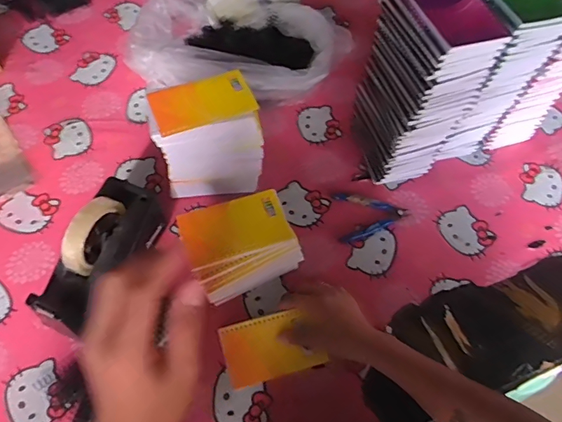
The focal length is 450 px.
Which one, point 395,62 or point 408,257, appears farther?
point 408,257

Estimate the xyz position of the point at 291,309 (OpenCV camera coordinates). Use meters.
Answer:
(0.014, 0.134, 0.614)

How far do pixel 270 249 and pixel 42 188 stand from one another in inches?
15.98

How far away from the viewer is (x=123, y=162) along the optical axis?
0.75 m

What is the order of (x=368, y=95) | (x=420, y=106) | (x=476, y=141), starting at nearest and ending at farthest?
1. (x=420, y=106)
2. (x=368, y=95)
3. (x=476, y=141)

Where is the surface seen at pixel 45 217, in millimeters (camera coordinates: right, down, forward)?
(-364, 10, 700)

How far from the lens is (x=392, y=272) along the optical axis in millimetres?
677

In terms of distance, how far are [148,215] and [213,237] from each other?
0.358 feet

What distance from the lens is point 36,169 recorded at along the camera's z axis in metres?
0.74

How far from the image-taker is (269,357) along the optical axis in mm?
603

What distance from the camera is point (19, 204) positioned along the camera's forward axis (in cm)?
70.8

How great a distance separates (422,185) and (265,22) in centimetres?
43.5

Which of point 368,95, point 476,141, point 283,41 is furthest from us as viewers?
point 283,41

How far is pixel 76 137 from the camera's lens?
0.77 metres

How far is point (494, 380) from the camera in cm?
60.6

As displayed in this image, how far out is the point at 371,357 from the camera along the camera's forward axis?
1.859 feet

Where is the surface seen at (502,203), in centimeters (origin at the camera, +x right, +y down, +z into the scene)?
(36.3, -1.2, 74.2)

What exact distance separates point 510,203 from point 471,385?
34.7 centimetres

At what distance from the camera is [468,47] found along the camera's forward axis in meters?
0.50

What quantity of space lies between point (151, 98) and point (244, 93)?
12.4cm

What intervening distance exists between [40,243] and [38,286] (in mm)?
67

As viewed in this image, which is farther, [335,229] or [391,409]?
[335,229]

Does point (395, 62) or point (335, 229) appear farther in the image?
point (335, 229)
